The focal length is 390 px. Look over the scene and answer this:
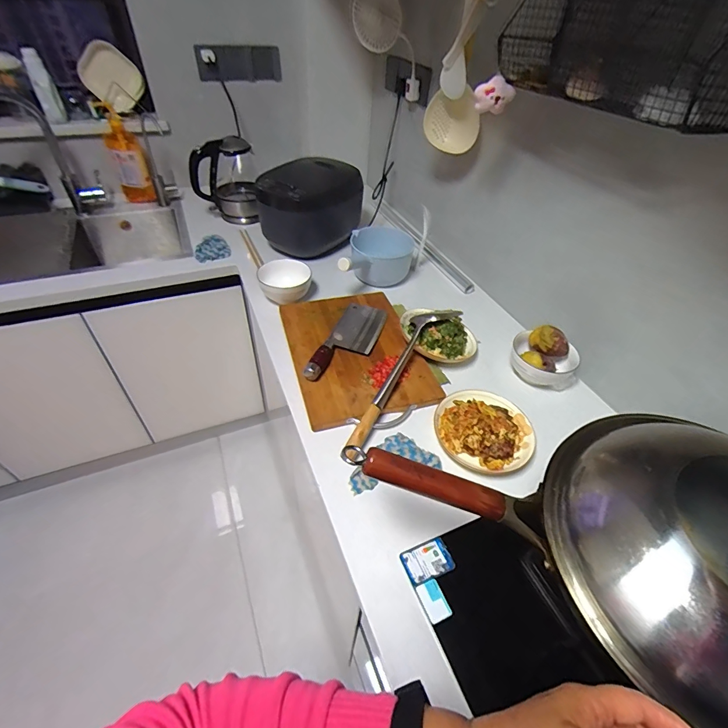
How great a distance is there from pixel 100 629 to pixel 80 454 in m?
0.560

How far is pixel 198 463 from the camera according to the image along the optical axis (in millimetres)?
1505

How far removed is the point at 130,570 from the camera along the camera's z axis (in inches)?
53.16

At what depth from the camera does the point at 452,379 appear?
79.2 cm

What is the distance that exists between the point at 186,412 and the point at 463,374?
40.62 inches

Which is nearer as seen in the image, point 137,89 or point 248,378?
point 248,378

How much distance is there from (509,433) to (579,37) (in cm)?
64.2

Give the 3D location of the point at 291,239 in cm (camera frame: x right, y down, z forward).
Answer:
(-20.9, -35.8, 111.1)

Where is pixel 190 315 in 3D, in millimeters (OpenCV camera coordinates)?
(-508, -140, 1128)

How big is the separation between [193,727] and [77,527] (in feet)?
4.778

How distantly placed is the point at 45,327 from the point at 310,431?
2.673ft

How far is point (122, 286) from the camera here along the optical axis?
3.165 feet

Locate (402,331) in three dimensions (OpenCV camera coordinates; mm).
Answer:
(84, -70, 838)

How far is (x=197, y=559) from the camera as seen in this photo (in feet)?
4.541

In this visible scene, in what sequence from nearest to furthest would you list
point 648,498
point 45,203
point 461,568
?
point 648,498 < point 461,568 < point 45,203

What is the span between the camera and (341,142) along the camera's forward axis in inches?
57.12

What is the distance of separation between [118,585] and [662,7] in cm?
193.5

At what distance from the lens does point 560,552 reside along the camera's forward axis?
39.6 cm

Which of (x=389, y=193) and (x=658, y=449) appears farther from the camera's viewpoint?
(x=389, y=193)

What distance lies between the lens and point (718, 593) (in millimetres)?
357

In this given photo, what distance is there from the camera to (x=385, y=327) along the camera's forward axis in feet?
2.840

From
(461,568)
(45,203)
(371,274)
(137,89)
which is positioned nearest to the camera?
(461,568)

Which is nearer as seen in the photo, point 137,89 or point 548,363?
point 548,363
